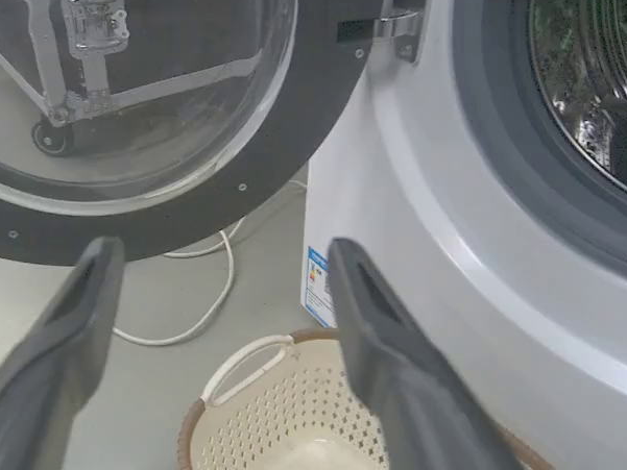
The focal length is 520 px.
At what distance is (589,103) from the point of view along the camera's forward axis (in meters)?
0.60

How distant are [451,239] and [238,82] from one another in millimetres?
243

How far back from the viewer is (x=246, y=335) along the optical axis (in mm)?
739

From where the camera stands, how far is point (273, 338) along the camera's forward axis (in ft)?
1.69

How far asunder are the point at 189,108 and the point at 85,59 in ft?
0.28

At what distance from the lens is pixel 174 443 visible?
1.938 ft

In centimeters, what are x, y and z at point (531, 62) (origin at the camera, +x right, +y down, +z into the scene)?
(17.5, -14.2, 45.2)

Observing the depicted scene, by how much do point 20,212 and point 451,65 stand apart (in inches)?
14.92

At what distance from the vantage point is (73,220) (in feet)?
1.35

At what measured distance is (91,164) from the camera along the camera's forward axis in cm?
37.6

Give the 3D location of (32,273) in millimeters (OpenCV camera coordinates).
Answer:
(-479, 68, 807)

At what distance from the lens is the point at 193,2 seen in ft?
1.16

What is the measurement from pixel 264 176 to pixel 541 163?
0.22 metres

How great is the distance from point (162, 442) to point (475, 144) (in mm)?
469

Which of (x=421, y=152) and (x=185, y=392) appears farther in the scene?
(x=185, y=392)

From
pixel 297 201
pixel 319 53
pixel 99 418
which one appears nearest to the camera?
pixel 319 53

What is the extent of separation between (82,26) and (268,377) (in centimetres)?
37.2

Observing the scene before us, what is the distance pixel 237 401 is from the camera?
1.649 feet

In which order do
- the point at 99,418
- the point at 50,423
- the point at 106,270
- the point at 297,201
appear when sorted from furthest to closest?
the point at 297,201 > the point at 99,418 > the point at 106,270 > the point at 50,423

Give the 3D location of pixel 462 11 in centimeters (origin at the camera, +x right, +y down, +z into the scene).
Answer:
(11.2, -17.2, 41.6)

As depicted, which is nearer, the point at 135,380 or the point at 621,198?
the point at 621,198

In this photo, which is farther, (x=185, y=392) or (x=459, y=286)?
(x=185, y=392)

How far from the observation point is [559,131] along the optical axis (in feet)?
1.54
